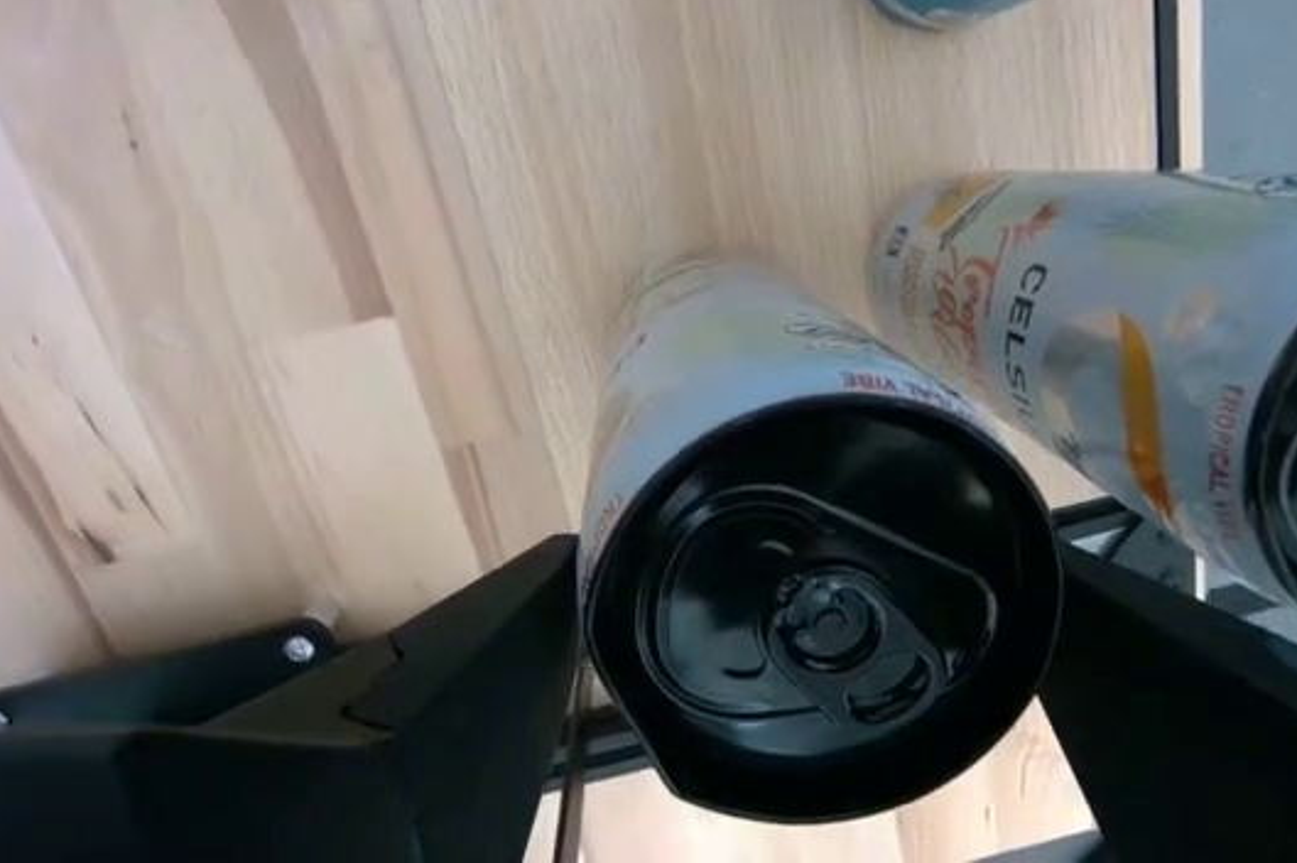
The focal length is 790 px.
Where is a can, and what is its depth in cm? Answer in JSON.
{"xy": [822, 582], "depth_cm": 8.9}
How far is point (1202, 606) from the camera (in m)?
0.080
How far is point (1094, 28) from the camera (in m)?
0.221
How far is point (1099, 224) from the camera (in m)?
0.131
